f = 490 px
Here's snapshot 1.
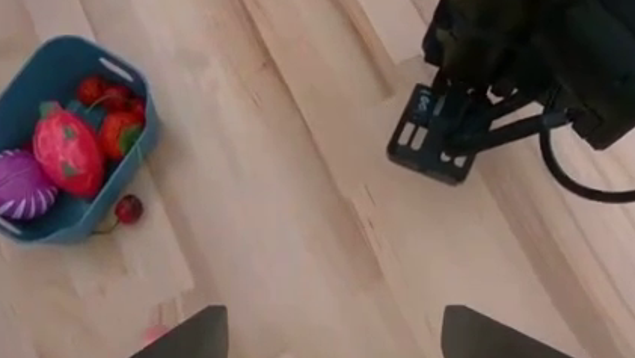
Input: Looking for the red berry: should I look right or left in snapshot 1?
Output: left
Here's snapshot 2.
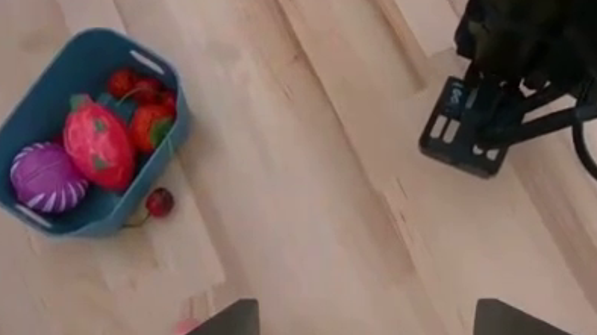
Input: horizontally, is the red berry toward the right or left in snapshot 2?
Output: left
